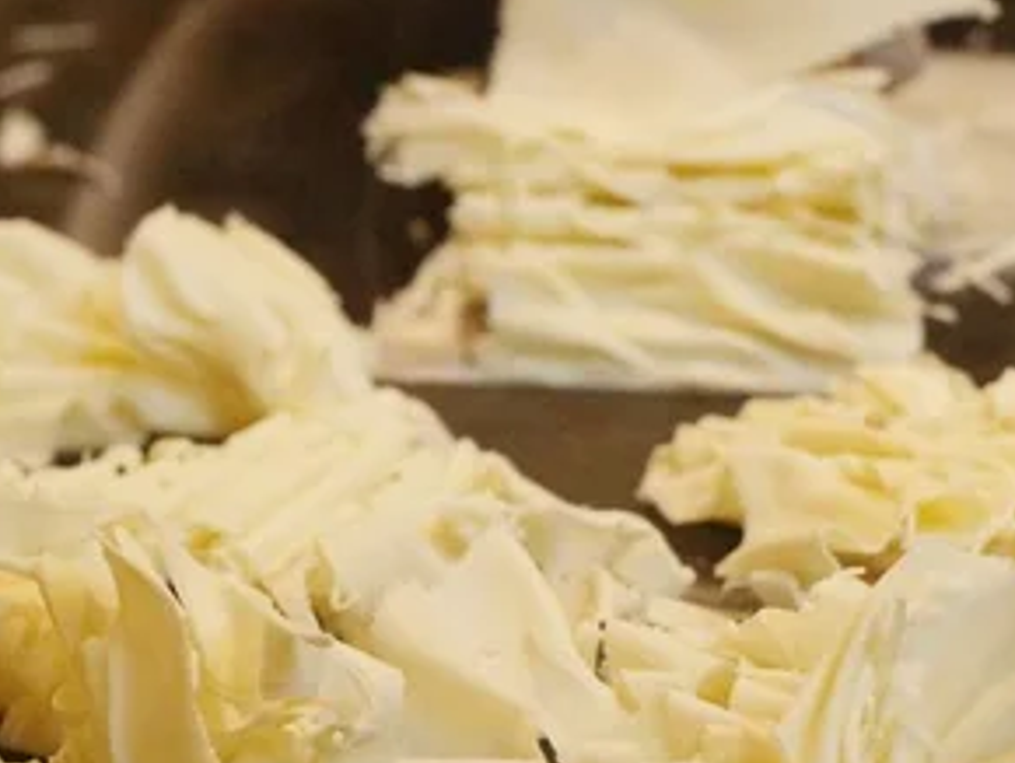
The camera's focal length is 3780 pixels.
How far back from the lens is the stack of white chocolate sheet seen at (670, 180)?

75.3cm.

